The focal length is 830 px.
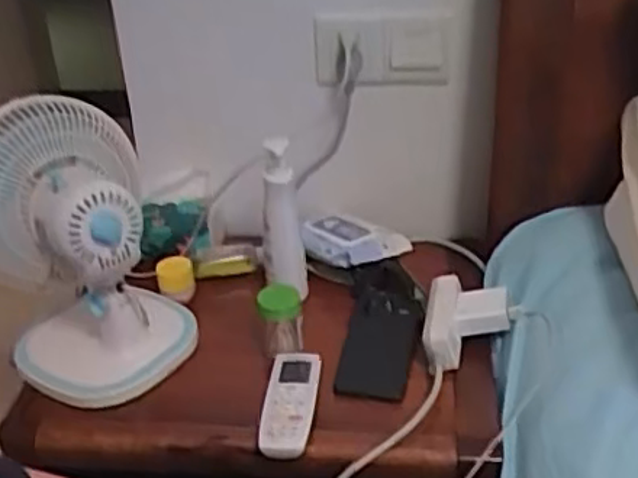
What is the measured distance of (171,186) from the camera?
1130 millimetres

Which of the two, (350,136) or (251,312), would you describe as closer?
(251,312)

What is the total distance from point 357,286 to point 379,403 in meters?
0.18

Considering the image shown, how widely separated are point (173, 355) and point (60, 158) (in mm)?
254

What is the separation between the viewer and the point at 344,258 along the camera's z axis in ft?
3.38

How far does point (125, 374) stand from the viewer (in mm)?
946

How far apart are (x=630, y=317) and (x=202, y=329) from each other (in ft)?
1.57

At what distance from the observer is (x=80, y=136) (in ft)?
2.94

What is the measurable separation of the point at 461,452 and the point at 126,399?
35.2 centimetres

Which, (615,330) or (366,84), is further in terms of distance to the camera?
(366,84)

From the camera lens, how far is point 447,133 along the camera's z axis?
43.73 inches

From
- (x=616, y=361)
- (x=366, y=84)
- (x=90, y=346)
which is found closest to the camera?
(x=616, y=361)

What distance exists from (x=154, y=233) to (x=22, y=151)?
0.26 m

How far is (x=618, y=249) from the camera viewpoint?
0.90 meters

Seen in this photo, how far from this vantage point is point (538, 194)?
1240 mm

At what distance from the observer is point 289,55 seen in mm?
1019

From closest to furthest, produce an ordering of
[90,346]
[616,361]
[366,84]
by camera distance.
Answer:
[616,361] → [90,346] → [366,84]

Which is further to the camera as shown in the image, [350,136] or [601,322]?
[350,136]

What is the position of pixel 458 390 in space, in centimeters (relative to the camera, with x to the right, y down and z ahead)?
(14.8, 16.0, 88.0)

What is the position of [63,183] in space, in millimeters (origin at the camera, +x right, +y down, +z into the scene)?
(-258, -56, 835)

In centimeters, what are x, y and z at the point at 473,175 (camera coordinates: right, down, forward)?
(21.8, -8.9, 117.1)

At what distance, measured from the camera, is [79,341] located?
3.148 feet

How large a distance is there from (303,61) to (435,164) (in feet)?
0.78
